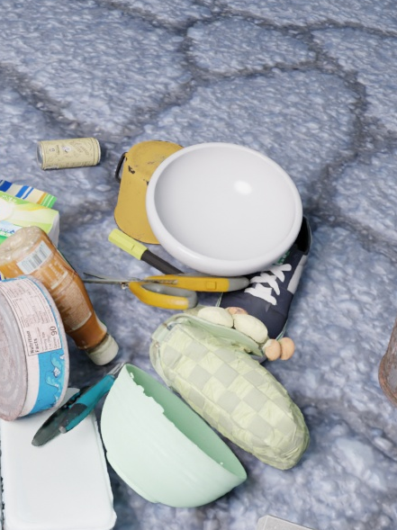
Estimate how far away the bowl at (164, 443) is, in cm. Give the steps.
Edge pixels: (122, 368), (243, 482)
Physical size: about 15.3 cm
Size in pixels = sqrt((243 - 122)^2 + (482 - 368)^2) = 166 px
Focal length: about 830 px
Depth = focal length * physical size / size in pixels = 830 * 15.3 / 166 = 76.5 cm
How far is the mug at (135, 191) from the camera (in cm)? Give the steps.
Edge pixels: (159, 140), (135, 239)
Physical size: about 12.9 cm
Size in pixels = sqrt((159 - 135)^2 + (239 - 140)^2) = 102 px
Depth = focal length * physical size / size in pixels = 830 * 12.9 / 102 = 105.0 cm
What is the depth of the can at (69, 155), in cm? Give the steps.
Edge pixels: (38, 156), (101, 150)
Physical size: about 8.5 cm
Size in pixels = sqrt((101 - 38)^2 + (156 - 150)^2) = 63 px
Depth = focal length * physical size / size in pixels = 830 * 8.5 / 63 = 112.0 cm
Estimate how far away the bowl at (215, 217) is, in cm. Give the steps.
Edge pixels: (145, 209), (302, 209)
Physical size: about 17.9 cm
Size in pixels = 302 - 145 = 157 px
Depth = focal length * physical size / size in pixels = 830 * 17.9 / 157 = 94.6 cm
